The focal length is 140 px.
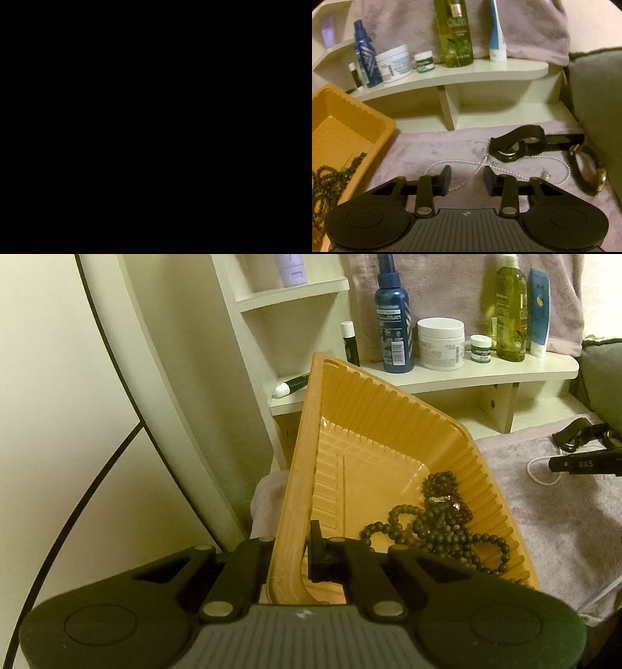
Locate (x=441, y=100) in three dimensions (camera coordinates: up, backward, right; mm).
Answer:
(50, -214, -38)

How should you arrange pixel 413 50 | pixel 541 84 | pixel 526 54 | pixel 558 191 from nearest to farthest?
pixel 558 191 < pixel 526 54 < pixel 413 50 < pixel 541 84

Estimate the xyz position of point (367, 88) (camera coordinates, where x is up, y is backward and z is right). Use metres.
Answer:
(0.095, -0.245, -0.211)

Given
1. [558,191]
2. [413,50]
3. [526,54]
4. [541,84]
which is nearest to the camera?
[558,191]

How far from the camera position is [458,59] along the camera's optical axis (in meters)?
0.197

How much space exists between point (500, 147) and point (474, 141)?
46 millimetres

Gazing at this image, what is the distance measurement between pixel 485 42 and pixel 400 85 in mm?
158

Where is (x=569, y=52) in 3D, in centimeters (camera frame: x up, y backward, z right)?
(15.9, -20.0, 20.5)

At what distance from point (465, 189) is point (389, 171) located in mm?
119

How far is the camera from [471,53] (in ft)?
0.657

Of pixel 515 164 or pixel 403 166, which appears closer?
pixel 515 164

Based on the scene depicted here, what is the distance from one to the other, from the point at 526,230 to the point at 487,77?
174 millimetres

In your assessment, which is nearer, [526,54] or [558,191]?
[558,191]

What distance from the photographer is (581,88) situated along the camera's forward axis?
176 mm

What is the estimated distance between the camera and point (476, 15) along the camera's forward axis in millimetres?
179

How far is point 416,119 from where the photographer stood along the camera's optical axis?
0.298 metres

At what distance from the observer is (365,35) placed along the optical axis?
0.178m

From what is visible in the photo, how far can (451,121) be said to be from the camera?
0.239m

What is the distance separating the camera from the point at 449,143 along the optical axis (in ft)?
0.729

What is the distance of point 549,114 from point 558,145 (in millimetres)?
101

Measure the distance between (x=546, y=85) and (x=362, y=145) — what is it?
0.394m

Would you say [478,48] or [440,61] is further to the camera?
[440,61]

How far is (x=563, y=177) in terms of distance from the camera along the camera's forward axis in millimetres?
144
